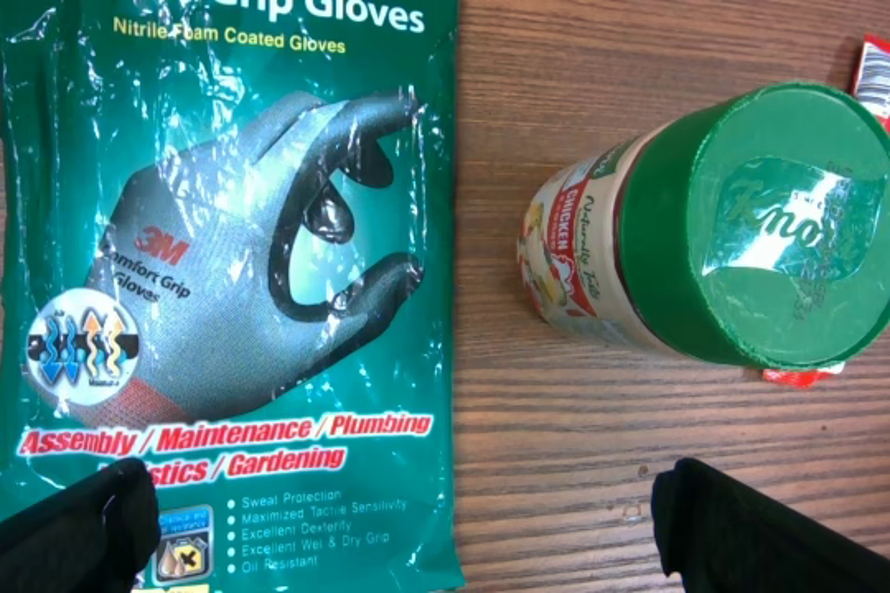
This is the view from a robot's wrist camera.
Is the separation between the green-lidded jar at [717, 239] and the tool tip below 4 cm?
no
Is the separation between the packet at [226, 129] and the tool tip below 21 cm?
yes
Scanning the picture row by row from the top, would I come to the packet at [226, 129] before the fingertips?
yes
